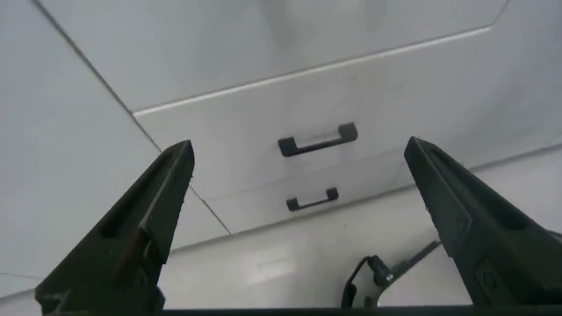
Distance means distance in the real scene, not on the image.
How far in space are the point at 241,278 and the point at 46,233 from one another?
0.421 m

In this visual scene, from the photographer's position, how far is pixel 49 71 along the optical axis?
232 mm

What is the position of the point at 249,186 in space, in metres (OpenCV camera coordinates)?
(-0.051, 0.043, 0.507)

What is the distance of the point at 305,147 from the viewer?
429mm

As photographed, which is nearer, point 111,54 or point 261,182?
point 111,54

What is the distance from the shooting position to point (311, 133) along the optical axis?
416 millimetres

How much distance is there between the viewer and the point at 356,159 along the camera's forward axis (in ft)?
1.759

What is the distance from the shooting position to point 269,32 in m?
0.257

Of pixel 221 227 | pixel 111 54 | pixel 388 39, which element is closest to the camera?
pixel 111 54

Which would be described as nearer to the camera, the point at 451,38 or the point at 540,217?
the point at 451,38

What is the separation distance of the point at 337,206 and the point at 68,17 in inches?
27.45

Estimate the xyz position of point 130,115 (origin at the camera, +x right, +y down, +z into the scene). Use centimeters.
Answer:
(-15.4, -4.9, 29.6)

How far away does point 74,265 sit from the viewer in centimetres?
7.1

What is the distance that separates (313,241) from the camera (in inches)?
29.40

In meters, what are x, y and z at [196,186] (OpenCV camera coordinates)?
(-0.133, 0.039, 0.460)

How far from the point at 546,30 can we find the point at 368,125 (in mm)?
254

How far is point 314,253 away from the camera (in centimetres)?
73.4

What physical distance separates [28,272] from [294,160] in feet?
1.948

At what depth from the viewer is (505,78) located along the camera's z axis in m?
0.440

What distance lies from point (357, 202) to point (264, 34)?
24.45 inches

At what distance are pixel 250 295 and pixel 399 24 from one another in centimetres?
65.1

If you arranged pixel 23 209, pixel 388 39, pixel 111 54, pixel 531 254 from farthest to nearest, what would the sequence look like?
pixel 23 209 → pixel 388 39 → pixel 111 54 → pixel 531 254

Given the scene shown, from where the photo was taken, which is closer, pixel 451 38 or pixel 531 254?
pixel 531 254
